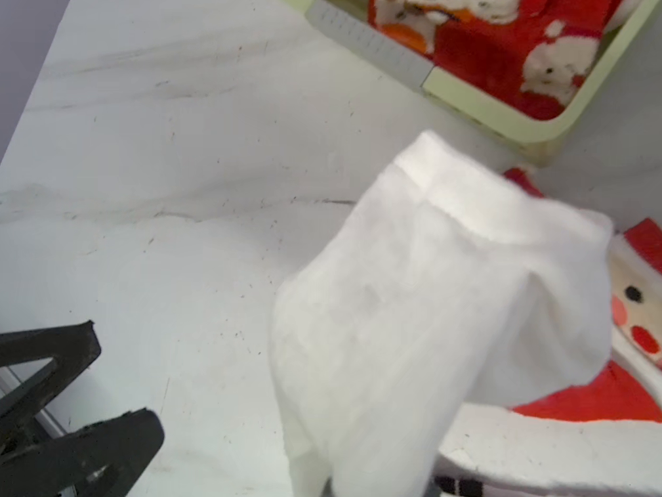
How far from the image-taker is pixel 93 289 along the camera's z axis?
39.5 cm

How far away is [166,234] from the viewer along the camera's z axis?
368mm

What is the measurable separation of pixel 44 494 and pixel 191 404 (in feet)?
0.747

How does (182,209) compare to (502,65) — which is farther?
(182,209)

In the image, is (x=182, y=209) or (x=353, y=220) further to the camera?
(x=182, y=209)

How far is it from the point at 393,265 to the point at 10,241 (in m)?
0.483

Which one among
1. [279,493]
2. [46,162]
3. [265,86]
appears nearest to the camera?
[279,493]

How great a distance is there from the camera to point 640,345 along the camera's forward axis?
20.5cm

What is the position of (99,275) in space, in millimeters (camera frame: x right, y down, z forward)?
(-196, 21, 394)

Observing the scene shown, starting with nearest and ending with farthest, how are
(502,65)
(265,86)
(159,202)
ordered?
(502,65)
(265,86)
(159,202)

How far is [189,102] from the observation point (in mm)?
374

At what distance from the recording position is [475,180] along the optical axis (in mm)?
85

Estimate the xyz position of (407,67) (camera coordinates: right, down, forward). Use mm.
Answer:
(36, -79, 205)

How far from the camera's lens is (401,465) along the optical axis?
0.072 metres

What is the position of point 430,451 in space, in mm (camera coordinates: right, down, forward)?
(17, 31, 72)

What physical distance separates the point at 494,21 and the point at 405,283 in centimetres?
19.9

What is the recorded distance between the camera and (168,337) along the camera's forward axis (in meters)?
0.354

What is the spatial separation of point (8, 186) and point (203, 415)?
0.311 m

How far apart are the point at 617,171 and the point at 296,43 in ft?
0.772

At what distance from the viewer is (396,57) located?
0.207m

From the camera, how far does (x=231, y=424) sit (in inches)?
12.60

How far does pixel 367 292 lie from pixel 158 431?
0.311 feet

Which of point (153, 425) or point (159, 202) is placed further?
point (159, 202)
